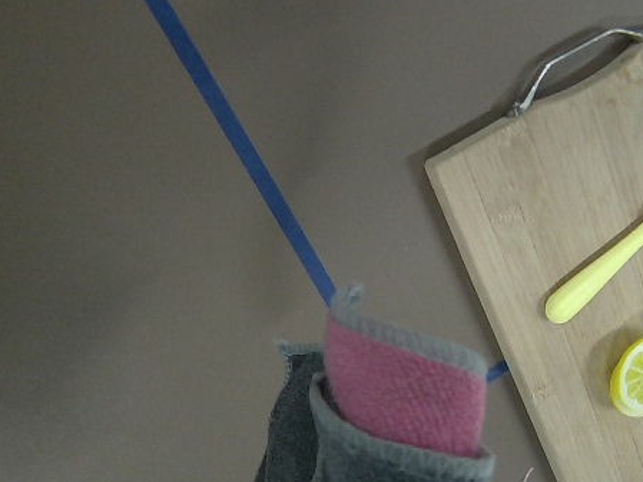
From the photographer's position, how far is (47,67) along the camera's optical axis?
0.336 m

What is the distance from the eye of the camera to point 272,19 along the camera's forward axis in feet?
1.178

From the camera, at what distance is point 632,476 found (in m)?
0.492

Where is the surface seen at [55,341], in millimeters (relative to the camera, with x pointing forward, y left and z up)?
(365, 143, -54)

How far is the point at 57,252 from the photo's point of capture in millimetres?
356

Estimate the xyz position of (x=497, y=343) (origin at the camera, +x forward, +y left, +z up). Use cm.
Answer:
(44.1, -11.9, -7.0)

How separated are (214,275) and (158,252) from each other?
3.3 centimetres

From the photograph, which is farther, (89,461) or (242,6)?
(89,461)

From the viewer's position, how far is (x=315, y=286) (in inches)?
15.74

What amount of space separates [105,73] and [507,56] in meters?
0.228

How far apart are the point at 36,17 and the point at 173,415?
223 millimetres

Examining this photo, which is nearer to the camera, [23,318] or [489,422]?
[23,318]

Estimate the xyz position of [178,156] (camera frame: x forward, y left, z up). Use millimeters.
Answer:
(361, 75, 44)

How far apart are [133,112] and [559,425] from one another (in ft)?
1.140

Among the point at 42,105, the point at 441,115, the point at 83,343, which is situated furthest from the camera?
the point at 441,115

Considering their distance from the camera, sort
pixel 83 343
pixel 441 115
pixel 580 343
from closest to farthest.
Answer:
pixel 83 343 → pixel 441 115 → pixel 580 343

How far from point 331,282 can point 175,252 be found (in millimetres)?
93

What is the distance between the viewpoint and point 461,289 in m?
0.429

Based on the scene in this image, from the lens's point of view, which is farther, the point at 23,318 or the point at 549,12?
the point at 549,12

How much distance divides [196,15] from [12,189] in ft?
0.417

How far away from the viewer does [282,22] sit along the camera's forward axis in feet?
1.184

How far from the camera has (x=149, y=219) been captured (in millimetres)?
365

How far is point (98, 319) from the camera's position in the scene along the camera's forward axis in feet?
1.210
